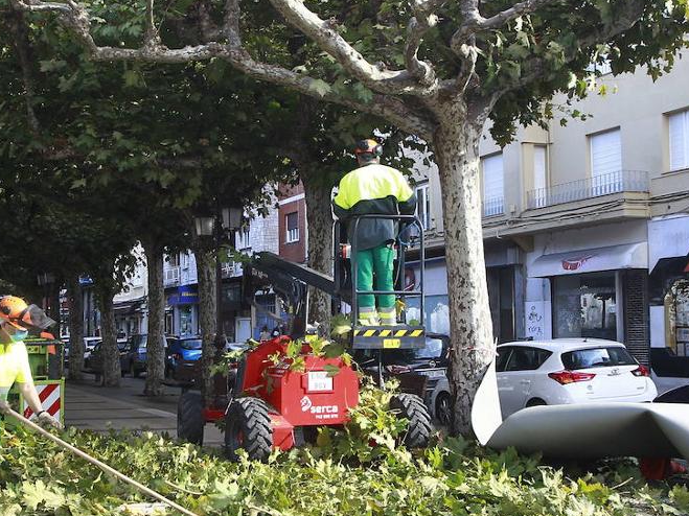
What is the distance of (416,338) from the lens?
997 cm

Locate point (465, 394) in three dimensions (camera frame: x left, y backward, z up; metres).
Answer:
(-1.31, -11.47, -1.47)

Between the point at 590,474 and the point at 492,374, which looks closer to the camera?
the point at 590,474

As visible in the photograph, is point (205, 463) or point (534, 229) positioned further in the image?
point (534, 229)

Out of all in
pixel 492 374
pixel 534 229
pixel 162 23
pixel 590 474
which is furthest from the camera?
pixel 534 229

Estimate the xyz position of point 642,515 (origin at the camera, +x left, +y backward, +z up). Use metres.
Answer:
(-2.19, -7.87, -1.90)

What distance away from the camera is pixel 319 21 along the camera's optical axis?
33.3 ft

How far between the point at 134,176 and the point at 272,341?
562 centimetres

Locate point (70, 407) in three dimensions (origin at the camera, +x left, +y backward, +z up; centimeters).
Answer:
(545, -2078, -299)

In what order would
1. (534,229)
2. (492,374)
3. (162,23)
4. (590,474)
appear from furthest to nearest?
1. (534,229)
2. (162,23)
3. (492,374)
4. (590,474)

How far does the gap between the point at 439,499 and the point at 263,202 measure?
15.4 meters

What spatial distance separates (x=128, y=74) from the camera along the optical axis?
40.6 feet

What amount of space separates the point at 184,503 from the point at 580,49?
25.2 ft

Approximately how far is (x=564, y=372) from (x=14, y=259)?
2108 centimetres

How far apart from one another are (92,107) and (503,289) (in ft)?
65.1

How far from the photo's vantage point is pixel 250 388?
10.7m

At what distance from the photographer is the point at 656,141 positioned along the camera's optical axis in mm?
26058

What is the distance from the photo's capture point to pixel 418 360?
18.6 meters

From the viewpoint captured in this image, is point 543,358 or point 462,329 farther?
point 543,358

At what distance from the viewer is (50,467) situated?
9350mm

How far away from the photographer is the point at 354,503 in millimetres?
7592

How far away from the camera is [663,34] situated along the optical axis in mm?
13390

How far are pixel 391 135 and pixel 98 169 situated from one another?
465cm
